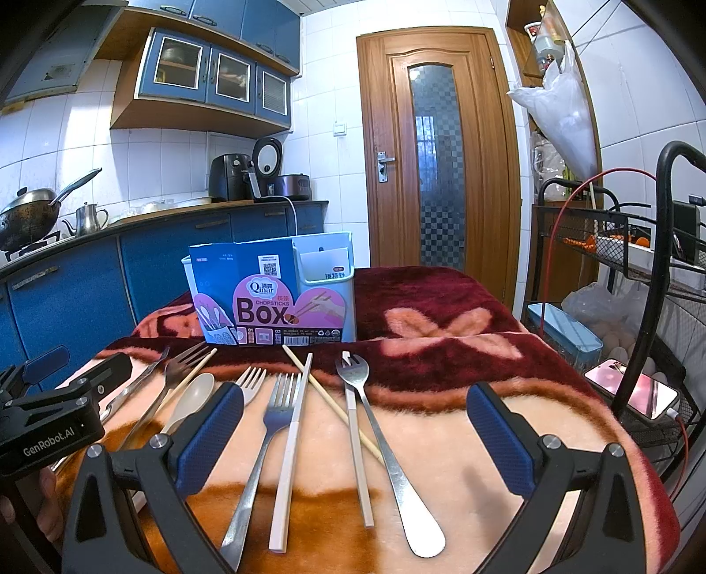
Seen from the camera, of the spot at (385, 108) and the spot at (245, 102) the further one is the spot at (385, 108).
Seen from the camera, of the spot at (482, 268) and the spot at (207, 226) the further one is the spot at (482, 268).
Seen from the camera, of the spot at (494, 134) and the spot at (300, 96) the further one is the spot at (300, 96).
